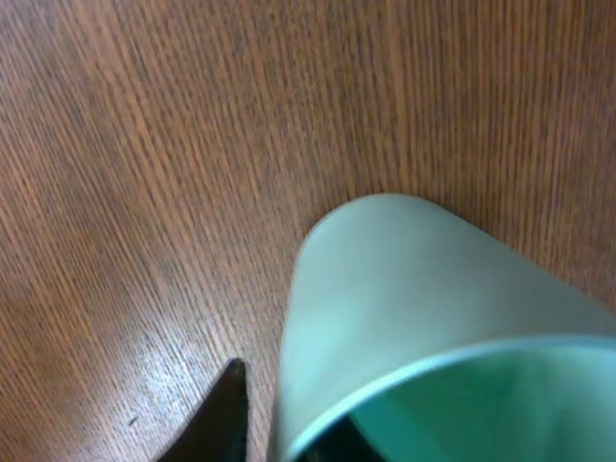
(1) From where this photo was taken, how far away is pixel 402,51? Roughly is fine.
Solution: 0.12 m
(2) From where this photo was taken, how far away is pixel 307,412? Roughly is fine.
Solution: 0.07 m
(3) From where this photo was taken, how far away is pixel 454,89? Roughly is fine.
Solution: 0.12 m
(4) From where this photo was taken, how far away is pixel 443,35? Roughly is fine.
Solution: 0.12 m
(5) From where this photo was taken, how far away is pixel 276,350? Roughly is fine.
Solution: 0.16 m
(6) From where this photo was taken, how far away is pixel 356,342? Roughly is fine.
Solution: 0.08 m
